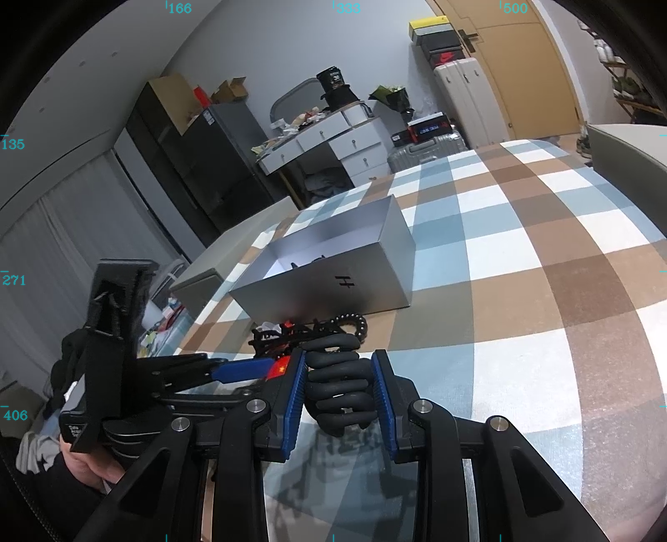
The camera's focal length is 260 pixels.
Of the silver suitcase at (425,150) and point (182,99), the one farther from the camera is point (182,99).
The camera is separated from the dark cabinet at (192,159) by 189.8 centimetres.
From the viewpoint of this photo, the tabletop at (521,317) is 14.0 centimetres away.
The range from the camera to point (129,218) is 243.8 centimetres.
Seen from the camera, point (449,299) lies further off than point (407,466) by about 7.8 centimetres.
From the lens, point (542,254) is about 16.3 centimetres away.
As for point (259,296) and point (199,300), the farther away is point (199,300).
